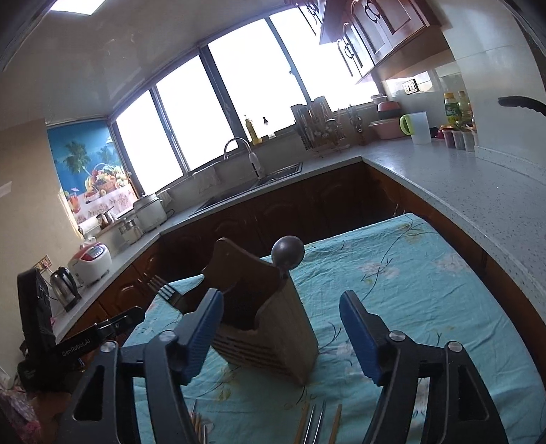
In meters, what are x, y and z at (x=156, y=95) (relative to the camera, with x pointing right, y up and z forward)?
(-1.194, 1.315, 1.723)

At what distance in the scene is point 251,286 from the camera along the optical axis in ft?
0.793

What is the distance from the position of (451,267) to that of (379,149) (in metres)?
0.944

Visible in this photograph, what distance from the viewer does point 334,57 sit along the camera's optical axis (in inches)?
55.00

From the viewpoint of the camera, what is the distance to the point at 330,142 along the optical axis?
1403mm

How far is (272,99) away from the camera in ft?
5.397

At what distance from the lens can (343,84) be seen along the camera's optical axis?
1.492 m

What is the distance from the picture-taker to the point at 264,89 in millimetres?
1622

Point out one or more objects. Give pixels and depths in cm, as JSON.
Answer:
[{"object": "dark metal fork", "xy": [165, 292], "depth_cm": 24.5}, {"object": "round grey metal spoon", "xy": [288, 251], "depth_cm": 21.6}]

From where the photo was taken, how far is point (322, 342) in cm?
26.5

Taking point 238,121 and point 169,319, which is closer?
point 169,319

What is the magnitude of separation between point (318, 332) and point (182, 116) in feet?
7.093

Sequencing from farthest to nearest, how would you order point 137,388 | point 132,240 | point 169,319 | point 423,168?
point 132,240
point 423,168
point 169,319
point 137,388

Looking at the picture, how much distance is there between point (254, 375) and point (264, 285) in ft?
0.480

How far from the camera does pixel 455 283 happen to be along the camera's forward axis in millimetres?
232

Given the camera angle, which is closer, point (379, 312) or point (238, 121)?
point (379, 312)

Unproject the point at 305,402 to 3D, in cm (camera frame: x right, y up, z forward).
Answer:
(3.6, -20.9, 18.7)

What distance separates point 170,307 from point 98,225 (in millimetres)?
1516
